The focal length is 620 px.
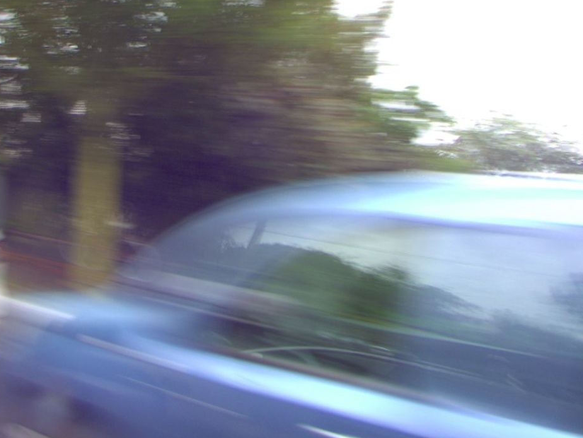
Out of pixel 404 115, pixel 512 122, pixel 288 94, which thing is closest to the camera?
pixel 288 94

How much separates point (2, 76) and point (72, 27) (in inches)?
136

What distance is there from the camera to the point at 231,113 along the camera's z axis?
383 inches

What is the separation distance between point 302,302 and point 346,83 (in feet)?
22.5

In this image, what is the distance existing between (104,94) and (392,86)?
490cm

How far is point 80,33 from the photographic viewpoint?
601cm

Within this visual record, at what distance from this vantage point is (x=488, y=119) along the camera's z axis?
107ft

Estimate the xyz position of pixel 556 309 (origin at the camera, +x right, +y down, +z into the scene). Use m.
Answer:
(0.74, 0.25, 1.96)

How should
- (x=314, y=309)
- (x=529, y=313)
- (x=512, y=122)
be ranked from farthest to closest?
(x=512, y=122), (x=314, y=309), (x=529, y=313)

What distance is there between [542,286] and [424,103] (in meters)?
7.19

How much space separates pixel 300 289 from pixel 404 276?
1.78m

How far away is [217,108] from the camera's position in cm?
995

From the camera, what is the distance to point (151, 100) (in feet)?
28.4

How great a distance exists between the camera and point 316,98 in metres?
7.50

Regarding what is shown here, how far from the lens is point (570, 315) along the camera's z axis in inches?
73.8

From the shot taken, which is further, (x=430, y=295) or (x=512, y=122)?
(x=512, y=122)

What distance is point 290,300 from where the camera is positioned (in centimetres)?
374

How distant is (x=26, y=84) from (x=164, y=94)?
196cm

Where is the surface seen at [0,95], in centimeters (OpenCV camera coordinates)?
(-452, -185, 902)

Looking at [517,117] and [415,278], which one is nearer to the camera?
[415,278]

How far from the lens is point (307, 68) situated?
7857 mm

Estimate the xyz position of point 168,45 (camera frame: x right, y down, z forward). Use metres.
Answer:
(-1.15, -1.57, 5.70)

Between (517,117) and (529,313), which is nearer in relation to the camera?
(529,313)
